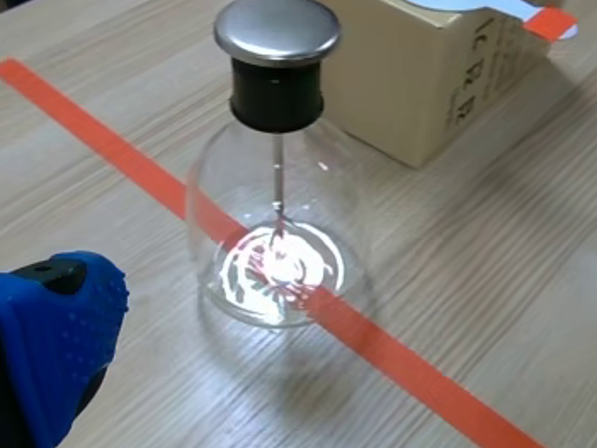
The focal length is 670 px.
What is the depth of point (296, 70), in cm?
25.8
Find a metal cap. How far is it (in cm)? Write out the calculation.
Position in the image: (267, 28)
Edge pixels: (215, 30), (339, 30)
Apparent span = 339 − 215 = 124 px
Physical span ≈ 4.7 cm
Depth = focal length × physical span / apparent span = 670 × 4.7 / 124 = 25.4 cm
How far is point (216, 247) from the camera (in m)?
0.319
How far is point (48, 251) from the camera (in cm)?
37.8
